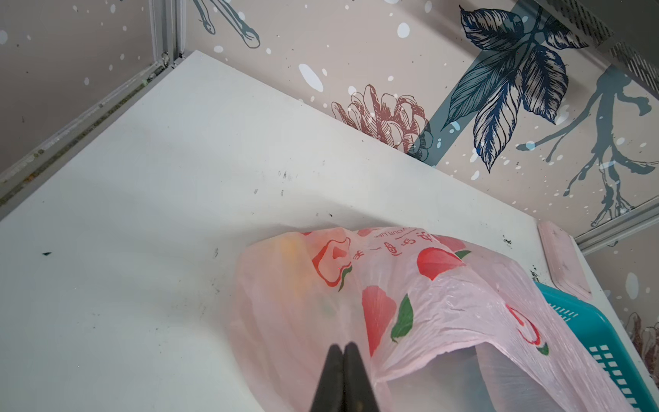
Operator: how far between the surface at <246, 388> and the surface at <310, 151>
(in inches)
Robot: Around 14.1 in
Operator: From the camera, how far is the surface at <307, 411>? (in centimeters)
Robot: Around 24.5 cm
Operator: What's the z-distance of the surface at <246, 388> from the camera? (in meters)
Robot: Around 0.262 m
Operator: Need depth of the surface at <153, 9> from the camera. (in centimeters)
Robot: Around 47.0 cm
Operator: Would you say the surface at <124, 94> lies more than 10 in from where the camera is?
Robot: Yes
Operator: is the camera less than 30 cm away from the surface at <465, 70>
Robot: No
